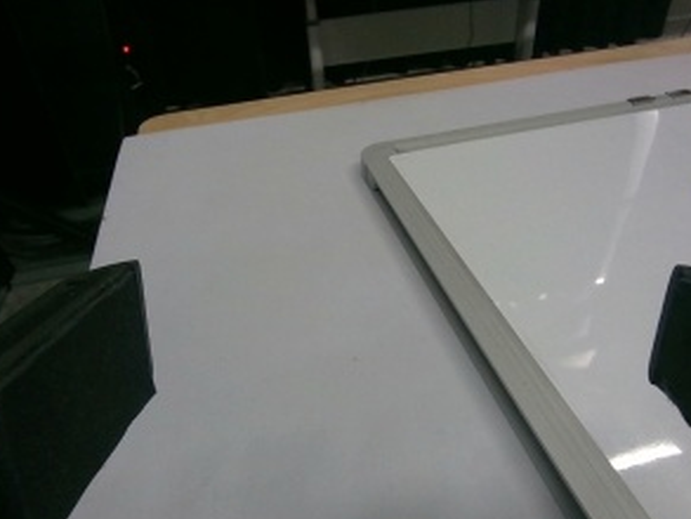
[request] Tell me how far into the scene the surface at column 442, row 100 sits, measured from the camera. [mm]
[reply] The surface at column 442, row 100 appears at a camera distance of 422 millimeters.
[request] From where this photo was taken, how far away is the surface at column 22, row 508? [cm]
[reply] Along the camera's viewing axis, the surface at column 22, row 508 is 5.9 centimeters out.
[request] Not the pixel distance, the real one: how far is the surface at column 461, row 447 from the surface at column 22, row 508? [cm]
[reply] The Euclidean distance from the surface at column 461, row 447 to the surface at column 22, row 508 measures 14.6 centimeters.
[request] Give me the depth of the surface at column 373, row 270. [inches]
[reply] From the viewpoint of this photo, the surface at column 373, row 270 is 10.1 inches away.
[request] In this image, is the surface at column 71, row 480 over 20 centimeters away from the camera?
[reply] Nope.
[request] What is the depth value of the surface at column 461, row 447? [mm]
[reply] Seen from the camera, the surface at column 461, row 447 lies at a depth of 177 millimeters.
